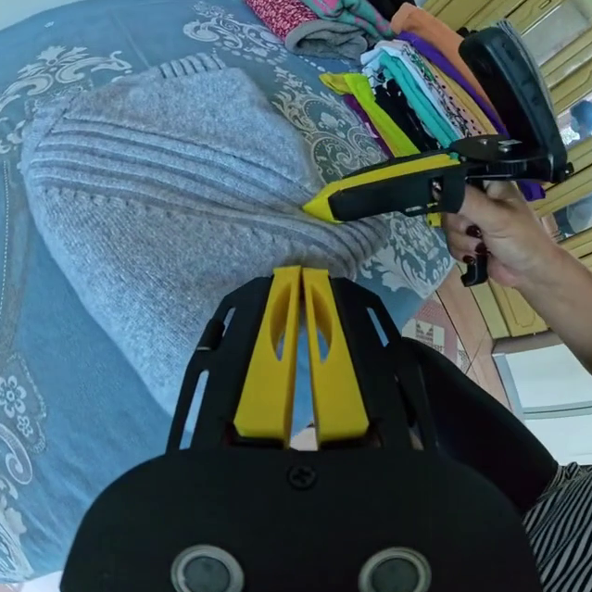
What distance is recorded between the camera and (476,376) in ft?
4.907

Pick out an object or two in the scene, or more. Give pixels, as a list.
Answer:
- gray sweater (159, 190)

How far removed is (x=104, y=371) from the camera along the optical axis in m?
0.201

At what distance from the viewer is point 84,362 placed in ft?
0.638

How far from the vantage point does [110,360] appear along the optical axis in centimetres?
20.5

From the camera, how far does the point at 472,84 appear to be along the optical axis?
12.69 inches

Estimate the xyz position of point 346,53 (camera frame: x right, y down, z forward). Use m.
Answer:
(0.140, -0.671, 0.519)

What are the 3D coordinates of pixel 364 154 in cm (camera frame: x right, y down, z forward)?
(13.7, -28.1, 46.0)

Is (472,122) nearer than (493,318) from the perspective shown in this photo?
Yes

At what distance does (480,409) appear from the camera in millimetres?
321

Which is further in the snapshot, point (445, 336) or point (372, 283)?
point (445, 336)

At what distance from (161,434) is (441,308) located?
5.161 ft

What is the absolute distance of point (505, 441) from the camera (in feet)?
0.930

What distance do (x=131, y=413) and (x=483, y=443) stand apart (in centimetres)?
45.3

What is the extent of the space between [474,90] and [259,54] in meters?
0.458

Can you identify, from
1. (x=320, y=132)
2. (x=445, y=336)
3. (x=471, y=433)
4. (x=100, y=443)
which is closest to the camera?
(x=100, y=443)

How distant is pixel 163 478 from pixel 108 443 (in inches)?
8.71

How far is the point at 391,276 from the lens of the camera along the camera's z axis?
392mm
